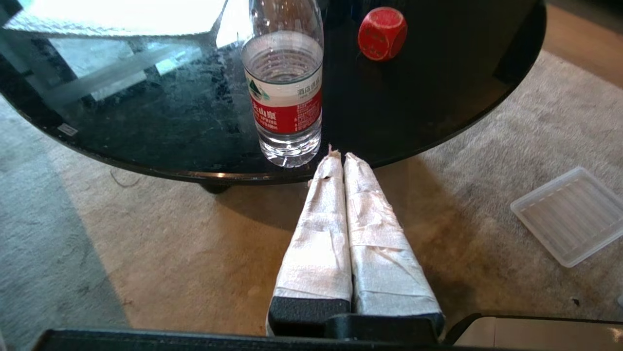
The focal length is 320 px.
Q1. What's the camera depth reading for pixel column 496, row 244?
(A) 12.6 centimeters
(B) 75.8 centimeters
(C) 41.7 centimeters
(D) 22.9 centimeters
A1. (B) 75.8 centimeters

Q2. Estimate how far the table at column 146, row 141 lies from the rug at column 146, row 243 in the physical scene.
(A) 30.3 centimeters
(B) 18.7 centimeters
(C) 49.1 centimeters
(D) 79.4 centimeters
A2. (C) 49.1 centimeters

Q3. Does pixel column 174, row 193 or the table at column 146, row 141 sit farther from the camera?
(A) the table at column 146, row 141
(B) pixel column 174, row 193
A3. (B) pixel column 174, row 193

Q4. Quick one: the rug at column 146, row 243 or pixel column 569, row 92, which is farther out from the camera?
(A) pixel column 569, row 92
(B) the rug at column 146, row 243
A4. (A) pixel column 569, row 92

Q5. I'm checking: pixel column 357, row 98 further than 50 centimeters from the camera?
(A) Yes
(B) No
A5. (B) No

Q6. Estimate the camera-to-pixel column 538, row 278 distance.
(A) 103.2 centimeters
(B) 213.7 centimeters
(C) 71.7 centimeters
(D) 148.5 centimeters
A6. (C) 71.7 centimeters

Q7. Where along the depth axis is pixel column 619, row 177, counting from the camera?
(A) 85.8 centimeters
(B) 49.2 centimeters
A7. (A) 85.8 centimeters

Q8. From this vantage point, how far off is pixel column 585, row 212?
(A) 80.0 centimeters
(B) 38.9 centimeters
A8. (A) 80.0 centimeters

